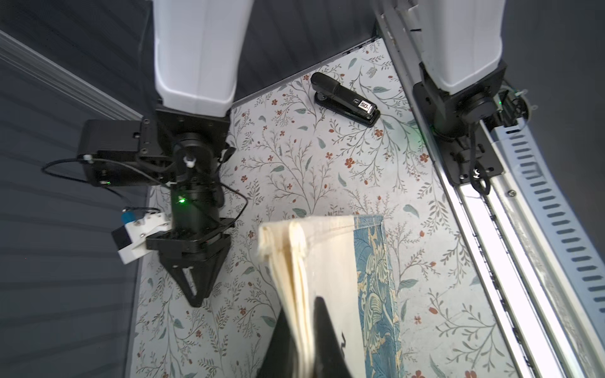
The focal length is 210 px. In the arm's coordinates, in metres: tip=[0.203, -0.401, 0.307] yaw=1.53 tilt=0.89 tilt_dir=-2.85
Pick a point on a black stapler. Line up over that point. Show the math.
Black stapler: pixel (345, 99)
Spot straight below the gripper: (370, 281)
Gap right in the picture ~ -0.006 m
Gap up in the picture ~ 0.310 m
Picture right, in the arm's axes = (cos(yaw), sin(yaw)) = (cos(1.53), sin(1.53)) = (0.041, 0.999)
Picture up, in the arm's axes = (-sin(yaw), cos(yaw)) = (-0.999, 0.041)
Move = gap right * picture right + gap up * picture up = -0.006 * (0.041, 0.999) + 0.310 * (-0.999, 0.041) = (-0.310, 0.007) m
Target = tip + move = (0.203, -0.401) + (-0.310, 0.007) = (-0.107, -0.394) m
Length of the move = sqrt((-0.310)**2 + 0.007**2) = 0.310 m
Lined up before moving (within 0.02 m)? 0.310 >= 0.02, so no
